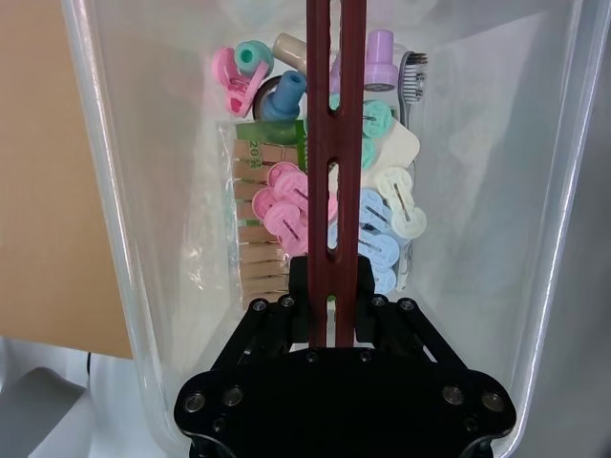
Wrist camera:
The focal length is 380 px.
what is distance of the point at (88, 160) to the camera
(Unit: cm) approximately 42.2 centimetres
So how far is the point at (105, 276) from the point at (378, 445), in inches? approximately 18.0 inches
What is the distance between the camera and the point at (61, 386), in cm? approximately 53.1 centimetres
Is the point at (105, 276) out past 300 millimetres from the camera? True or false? true
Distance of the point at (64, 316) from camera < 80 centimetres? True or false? true
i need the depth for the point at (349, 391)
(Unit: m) approximately 0.109 metres
